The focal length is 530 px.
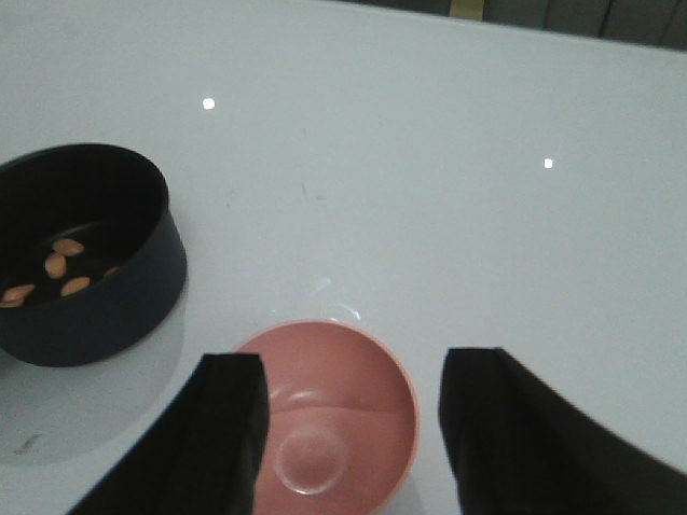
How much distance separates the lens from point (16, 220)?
444mm

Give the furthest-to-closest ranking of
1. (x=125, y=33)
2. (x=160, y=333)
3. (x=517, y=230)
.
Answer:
(x=125, y=33) → (x=517, y=230) → (x=160, y=333)

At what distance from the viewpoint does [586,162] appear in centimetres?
55.2

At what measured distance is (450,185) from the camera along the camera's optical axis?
53.6cm

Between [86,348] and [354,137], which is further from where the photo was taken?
[354,137]

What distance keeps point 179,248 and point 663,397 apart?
382 mm

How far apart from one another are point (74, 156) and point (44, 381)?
0.182 m

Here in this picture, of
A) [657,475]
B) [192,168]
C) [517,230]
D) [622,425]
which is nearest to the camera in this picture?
[657,475]

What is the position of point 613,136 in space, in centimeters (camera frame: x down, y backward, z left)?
(-13.2, -57.8, -29.2)

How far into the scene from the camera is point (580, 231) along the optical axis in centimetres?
48.8

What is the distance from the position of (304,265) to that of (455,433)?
0.378m

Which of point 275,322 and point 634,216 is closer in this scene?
point 275,322

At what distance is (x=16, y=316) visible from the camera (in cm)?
33.9

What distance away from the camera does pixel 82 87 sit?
68.3 centimetres

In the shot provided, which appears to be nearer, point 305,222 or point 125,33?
point 305,222

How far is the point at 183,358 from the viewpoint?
0.415 metres

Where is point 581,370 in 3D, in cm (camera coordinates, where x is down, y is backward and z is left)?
(8.3, -39.7, -17.6)

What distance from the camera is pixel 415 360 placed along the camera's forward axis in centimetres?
40.7

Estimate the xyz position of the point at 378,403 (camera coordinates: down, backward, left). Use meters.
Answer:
(0.097, -0.356, -0.023)

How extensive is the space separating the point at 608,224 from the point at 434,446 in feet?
0.901

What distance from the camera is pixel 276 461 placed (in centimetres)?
34.8

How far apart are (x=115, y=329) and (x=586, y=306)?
365 mm

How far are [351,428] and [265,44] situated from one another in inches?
22.44
